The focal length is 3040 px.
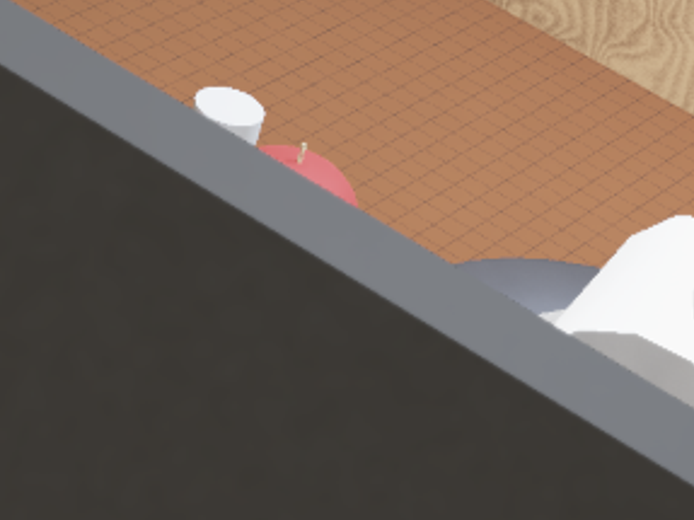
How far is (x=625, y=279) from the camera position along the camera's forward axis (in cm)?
93.6

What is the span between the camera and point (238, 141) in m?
0.553

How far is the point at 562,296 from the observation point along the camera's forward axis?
1.539 m

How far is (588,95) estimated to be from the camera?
1.755m
